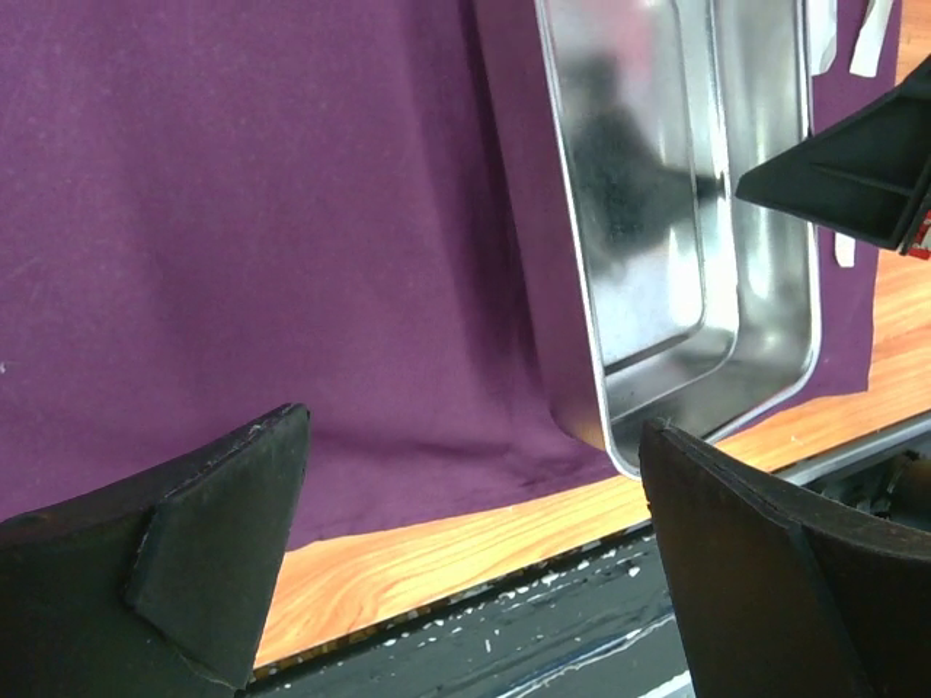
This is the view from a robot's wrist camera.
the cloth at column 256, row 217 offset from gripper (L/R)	left by 8.7 centimetres
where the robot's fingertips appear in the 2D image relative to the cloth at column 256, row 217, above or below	below
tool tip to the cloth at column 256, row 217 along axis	10.0 centimetres
